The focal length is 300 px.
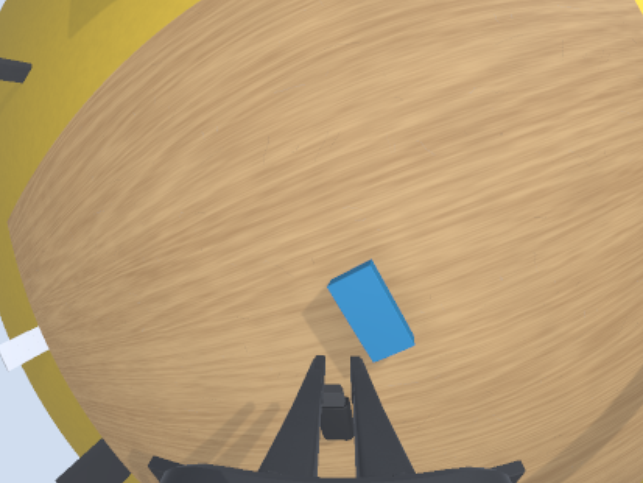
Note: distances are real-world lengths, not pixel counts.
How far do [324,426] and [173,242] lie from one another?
181 mm

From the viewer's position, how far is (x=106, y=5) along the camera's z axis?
0.931 m

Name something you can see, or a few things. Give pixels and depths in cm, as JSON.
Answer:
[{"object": "plug", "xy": [337, 415], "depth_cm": 19.2}, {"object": "block", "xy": [371, 310], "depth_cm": 17.0}]

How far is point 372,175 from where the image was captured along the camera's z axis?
16.9 centimetres

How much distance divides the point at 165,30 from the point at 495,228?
0.291 m

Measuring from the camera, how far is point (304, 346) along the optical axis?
0.202 m

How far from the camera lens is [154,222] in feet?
0.700

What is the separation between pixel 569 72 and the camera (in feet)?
0.403

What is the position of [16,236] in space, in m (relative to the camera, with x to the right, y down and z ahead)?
(-0.501, -0.003, 0.304)

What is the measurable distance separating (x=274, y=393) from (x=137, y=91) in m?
0.275

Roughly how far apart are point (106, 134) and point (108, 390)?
0.319m

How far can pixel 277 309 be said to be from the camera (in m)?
0.201

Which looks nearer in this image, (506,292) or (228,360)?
(506,292)

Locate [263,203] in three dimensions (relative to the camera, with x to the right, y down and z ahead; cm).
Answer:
(-3.7, -2.4, 18.8)

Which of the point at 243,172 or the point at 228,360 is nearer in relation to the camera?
the point at 243,172

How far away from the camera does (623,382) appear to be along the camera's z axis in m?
0.147

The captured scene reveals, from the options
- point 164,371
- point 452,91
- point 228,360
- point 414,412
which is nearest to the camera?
point 452,91

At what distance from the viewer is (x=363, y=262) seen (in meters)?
0.181
